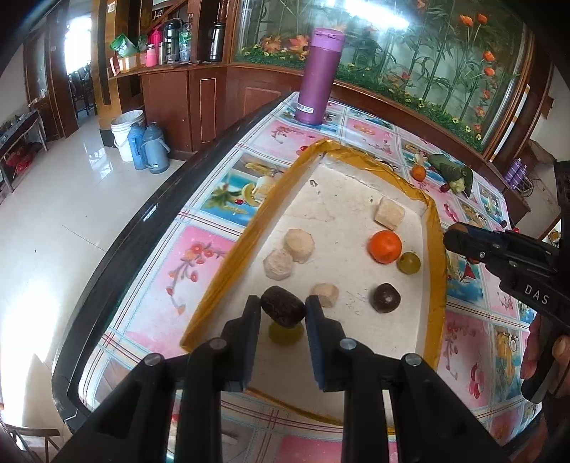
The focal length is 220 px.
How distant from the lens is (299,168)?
0.220 meters

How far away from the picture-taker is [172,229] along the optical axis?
202 millimetres

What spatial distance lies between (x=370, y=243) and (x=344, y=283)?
2.10 inches

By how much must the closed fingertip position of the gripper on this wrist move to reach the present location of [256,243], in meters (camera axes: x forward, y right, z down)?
(0.054, -0.021, -0.036)

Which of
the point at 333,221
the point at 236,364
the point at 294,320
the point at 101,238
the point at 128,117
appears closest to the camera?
the point at 236,364

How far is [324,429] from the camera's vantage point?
0.118 metres

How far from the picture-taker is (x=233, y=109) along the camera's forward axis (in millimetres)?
1211

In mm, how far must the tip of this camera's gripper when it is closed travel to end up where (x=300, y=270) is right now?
71

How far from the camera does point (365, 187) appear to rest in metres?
0.288

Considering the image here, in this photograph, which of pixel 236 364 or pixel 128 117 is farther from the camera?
pixel 128 117

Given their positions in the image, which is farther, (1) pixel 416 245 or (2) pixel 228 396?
(1) pixel 416 245

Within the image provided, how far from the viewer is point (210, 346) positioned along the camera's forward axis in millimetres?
72

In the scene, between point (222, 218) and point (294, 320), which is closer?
point (294, 320)

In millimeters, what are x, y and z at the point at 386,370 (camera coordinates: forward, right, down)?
(63, 38, 46)

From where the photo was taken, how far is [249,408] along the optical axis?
12.3 cm

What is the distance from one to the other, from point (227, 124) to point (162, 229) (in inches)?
55.44

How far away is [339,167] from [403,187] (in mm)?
96

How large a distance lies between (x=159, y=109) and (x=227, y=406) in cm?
163.6

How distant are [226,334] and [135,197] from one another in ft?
4.875

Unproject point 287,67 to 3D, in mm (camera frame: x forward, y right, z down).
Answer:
(955, 35, -1024)

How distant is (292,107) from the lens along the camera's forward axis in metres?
0.436

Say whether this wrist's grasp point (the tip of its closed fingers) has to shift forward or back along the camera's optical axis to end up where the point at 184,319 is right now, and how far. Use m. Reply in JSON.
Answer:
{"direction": "forward", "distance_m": 0.026}

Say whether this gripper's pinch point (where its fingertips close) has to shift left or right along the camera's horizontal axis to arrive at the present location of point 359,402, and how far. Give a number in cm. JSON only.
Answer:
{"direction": "right", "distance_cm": 2.2}

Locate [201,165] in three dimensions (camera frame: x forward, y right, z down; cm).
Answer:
(26.1, -10.5, -10.5)

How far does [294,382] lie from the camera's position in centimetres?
14.0

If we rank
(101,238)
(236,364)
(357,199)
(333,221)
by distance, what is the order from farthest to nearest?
(101,238) > (357,199) > (333,221) > (236,364)

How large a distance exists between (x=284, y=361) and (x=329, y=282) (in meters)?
0.083
